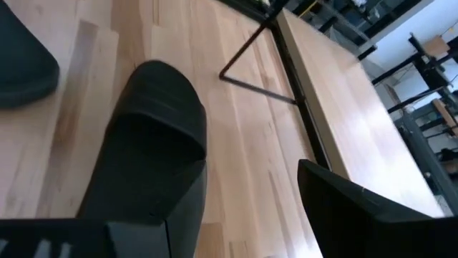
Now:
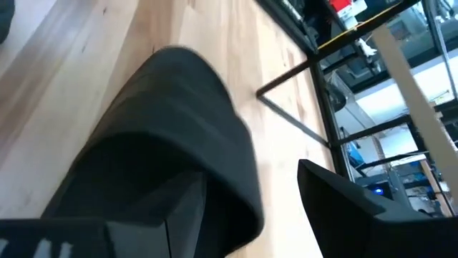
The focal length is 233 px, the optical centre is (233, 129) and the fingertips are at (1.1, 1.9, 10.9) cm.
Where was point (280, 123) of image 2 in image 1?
[244, 94]
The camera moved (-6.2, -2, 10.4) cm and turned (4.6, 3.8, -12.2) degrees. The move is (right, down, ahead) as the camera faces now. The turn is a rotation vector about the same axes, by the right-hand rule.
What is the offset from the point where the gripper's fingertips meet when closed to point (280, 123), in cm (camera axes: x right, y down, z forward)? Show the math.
In image 1: (244, 94)
Lens distortion: small
Without the rotation = (244, 94) rotated by (-4.6, -3.8, 12.2) degrees = (234, 114)
Parallax in x = 234 - 280 = -46 px
Pixels from centre = 234 - 233 = 1 px
Depth = (focal length · move right - pixels from centre · move ahead) / parallax = (233 · (-6.2) - 1 · 10.4) / (-46) = (-1444.6 - 10.4) / (-46) = -1455 / (-46) = 31.6 cm
Right of the camera = (x - centre x) · depth / focal length = (280 - 233) · 31.6 / 233 = 6.4 cm
Down from the camera = (y - centre y) · depth / focal length = (123 - 129) · 31.6 / 233 = -0.8 cm
From the fingertips = (right, down, depth) - fingertips = (6.4, -0.8, 31.6) - (1.1, 1.9, 10.9) = (5.3, -2.7, 20.7) cm
If I closed now, would that point be between the fingertips? no
